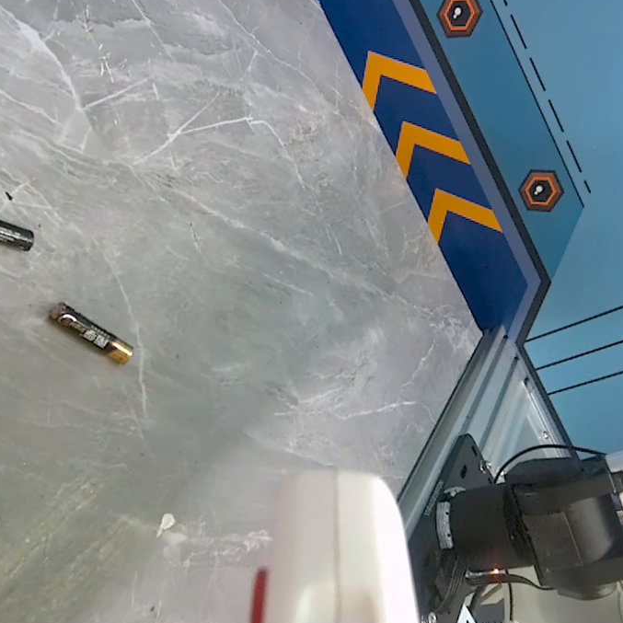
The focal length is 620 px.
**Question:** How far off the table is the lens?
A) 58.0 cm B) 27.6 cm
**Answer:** B

